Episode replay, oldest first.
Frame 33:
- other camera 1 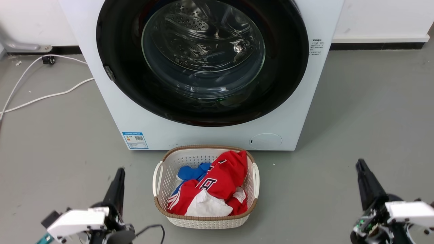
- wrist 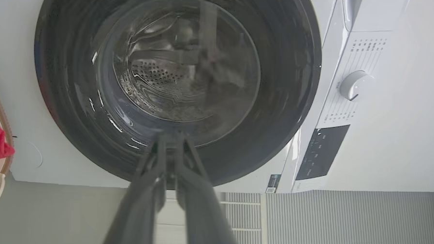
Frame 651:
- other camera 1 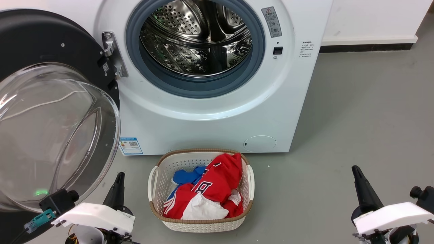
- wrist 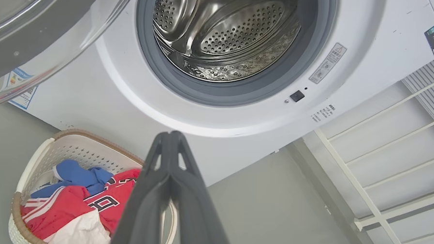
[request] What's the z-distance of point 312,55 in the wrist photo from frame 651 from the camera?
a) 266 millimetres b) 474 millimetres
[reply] b
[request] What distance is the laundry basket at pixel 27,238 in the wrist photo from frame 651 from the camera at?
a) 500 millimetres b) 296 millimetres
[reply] b
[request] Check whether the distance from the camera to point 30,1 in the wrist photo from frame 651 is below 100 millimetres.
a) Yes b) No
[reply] b
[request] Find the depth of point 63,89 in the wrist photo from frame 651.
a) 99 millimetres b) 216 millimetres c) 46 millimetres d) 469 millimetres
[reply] d
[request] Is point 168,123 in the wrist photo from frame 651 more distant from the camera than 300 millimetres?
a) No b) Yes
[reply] b
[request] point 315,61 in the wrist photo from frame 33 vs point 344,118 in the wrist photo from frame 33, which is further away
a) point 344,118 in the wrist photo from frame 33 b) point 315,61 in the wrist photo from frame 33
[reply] a
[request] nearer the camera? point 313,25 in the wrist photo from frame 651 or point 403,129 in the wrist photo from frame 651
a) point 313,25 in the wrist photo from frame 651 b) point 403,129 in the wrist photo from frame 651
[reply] a
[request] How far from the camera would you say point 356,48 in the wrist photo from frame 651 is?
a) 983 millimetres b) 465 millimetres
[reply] b
